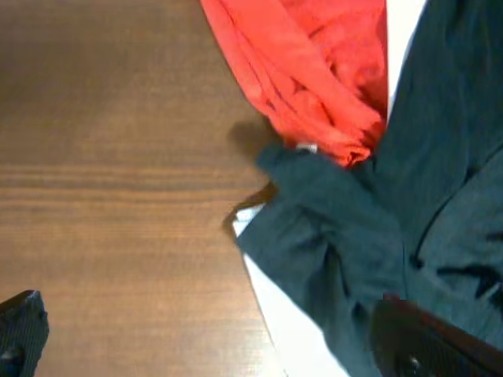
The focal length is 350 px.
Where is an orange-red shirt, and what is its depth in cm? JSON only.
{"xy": [308, 66], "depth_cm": 27.0}
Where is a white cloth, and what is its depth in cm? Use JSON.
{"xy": [297, 323], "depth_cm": 26.5}
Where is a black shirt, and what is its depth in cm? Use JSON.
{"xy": [448, 151], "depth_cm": 27.1}
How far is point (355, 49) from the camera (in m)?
0.286
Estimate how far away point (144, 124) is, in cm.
29.0
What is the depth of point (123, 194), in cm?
28.3
